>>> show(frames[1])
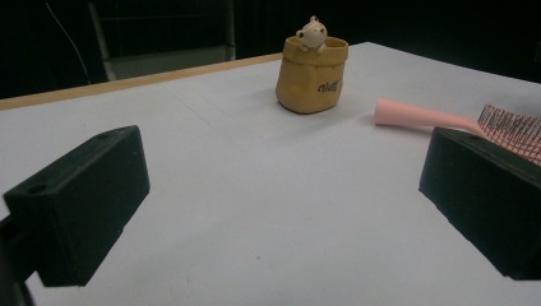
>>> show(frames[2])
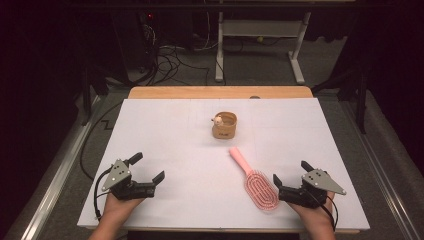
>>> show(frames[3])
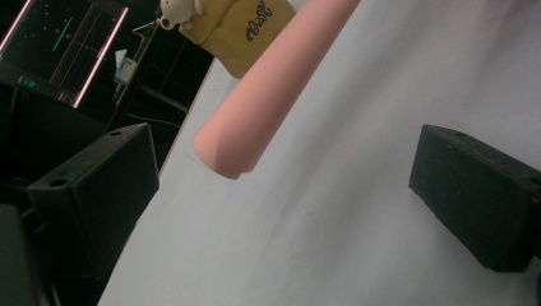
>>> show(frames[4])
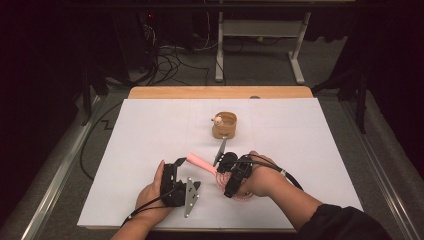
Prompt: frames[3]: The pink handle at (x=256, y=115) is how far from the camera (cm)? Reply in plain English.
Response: Around 11 centimeters.

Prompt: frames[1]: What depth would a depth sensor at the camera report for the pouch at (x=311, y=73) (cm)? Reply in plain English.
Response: That's 31 centimeters.

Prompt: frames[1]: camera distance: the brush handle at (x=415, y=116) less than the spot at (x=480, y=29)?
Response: Yes.

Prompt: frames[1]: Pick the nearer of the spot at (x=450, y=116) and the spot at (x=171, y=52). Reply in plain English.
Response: Going with the spot at (x=450, y=116).

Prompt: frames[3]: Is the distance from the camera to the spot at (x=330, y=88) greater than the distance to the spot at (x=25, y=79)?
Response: No.

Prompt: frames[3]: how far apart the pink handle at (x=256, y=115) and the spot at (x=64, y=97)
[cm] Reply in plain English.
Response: Straight line: 159 centimeters.

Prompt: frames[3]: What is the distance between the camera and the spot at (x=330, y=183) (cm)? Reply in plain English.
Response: The spot at (x=330, y=183) sits about 14 centimeters away.

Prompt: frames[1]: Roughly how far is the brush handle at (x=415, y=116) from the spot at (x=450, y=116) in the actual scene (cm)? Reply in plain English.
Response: Around 4 centimeters.

